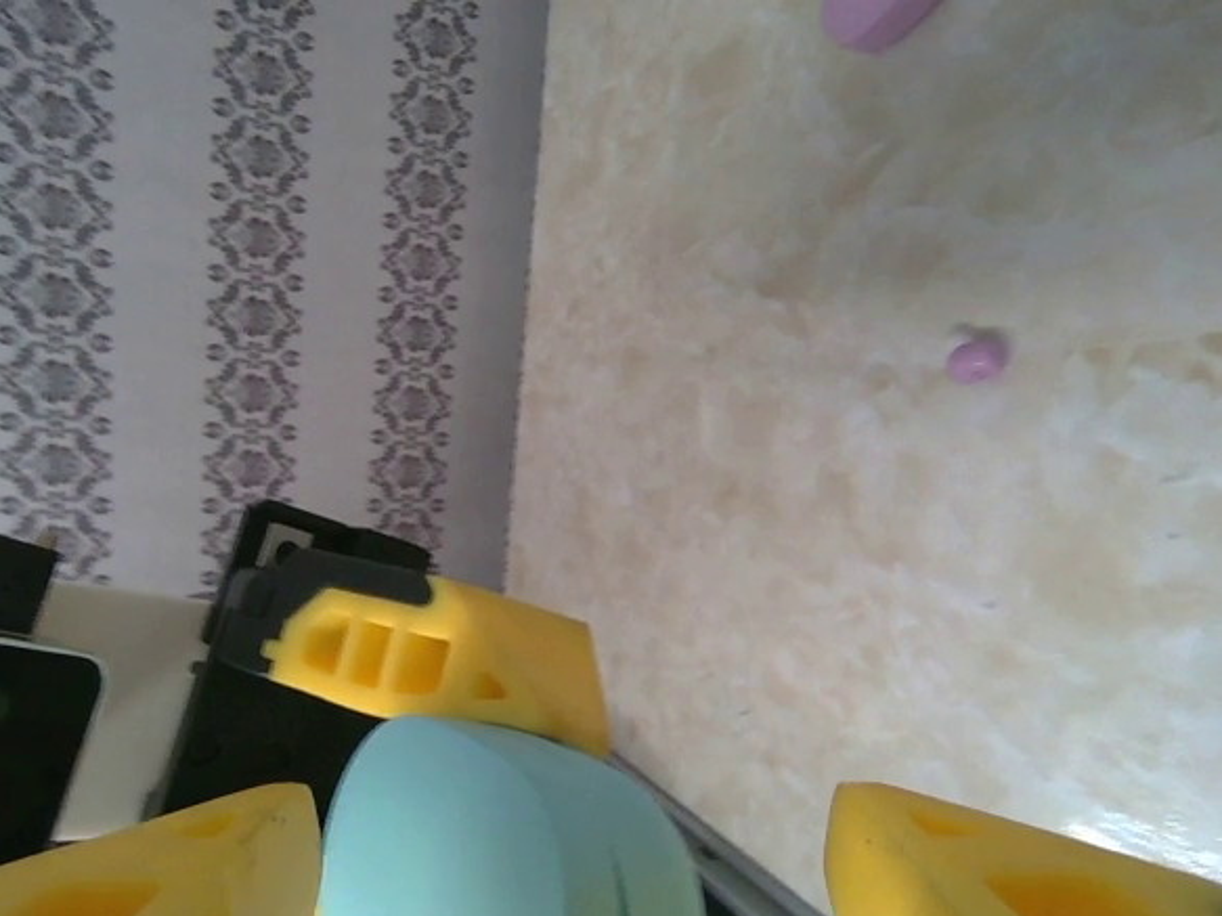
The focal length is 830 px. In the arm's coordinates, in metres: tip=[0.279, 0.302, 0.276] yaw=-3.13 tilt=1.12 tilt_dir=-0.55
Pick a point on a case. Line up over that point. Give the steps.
Case: pixel (508, 868)
Spot straight below the gripper: (575, 823)
Gap right in the picture ≈ -0.007 m
Gap up in the picture ≈ -0.007 m
Picture right, in the arm's axes = (cos(yaw), sin(yaw)) = (cos(-3.13), sin(-3.13)) = (-1.000, -0.012)
Picture up, in the arm's axes = (-sin(yaw), cos(yaw)) = (0.012, -1.000)
Move = gap right · picture right + gap up · picture up = -0.007 · (-1.000, -0.012) + (-0.007) · (0.012, -1.000) = (0.007, 0.007) m
New position = tip + move = (0.279, 0.302) + (0.007, 0.007) = (0.286, 0.309) m
Length of the move = √(0.007² + 0.007²) = 0.010 m
Lined up before moving (within 0.02 m)? 0.010 < 0.02, so yes
